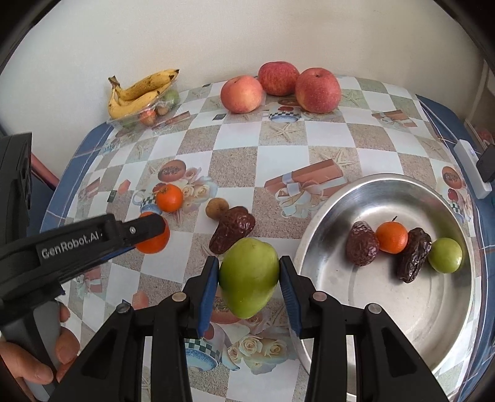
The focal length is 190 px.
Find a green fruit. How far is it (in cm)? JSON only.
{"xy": [248, 278], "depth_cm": 10.4}
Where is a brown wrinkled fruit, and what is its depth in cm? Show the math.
Pixel: (236, 224)
Edges: (209, 246), (249, 213)
Apparent size = √((249 - 209)² + (246 - 213)²) = 52 px
Actual size ≈ 5.3 cm
Depth = focal length × actual size / apparent size = 190 × 5.3 / 52 = 19.4 cm
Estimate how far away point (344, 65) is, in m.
0.282
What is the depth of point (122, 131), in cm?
39.9
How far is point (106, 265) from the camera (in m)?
0.223
